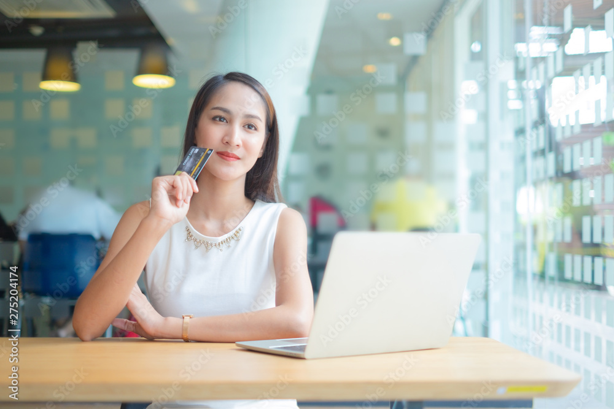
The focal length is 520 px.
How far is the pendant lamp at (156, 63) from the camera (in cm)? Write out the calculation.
Endpoints: (152, 42), (152, 88)
Real size ~ 28.4 cm
Size in pixels = 88 - 42 = 46 px
Depth = focal length * real size / size in pixels = 520 * 28.4 / 46 = 321.0 cm
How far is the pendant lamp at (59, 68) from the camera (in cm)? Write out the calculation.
Endpoints: (60, 46), (60, 91)
Real size ~ 28.3 cm
Size in pixels = 91 - 46 = 45 px
Depth = focal length * real size / size in pixels = 520 * 28.3 / 45 = 327.0 cm
